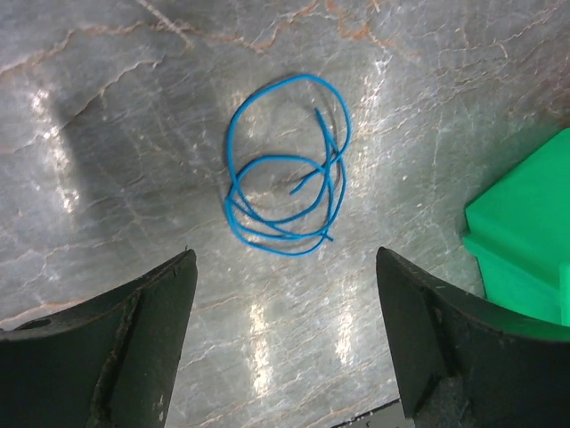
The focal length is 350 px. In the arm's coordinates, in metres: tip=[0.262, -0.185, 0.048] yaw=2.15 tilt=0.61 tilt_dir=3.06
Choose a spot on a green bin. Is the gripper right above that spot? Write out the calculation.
Green bin: pixel (517, 240)
Where the gripper would land: (255, 224)
Offset right in the image ≈ 0.146 m
Offset up in the image ≈ -0.018 m
Image right, in the arm's axes = (cos(yaw), sin(yaw)) = (cos(2.15), sin(2.15)) = (-0.547, 0.837)
Image up, in the arm's axes = (-sin(yaw), cos(yaw)) = (-0.837, -0.547)
Move = offset right × image right + offset up × image up = 0.146 × (-0.547, 0.837) + (-0.018) × (-0.837, -0.547) = (-0.065, 0.132) m
New position = tip + move = (0.262, -0.185) + (-0.065, 0.132) = (0.197, -0.053) m
Distance to move = √((-0.065)² + 0.132²) = 0.147 m
Lined up (within 0.02 m)? 0.147 ≥ 0.02, so no
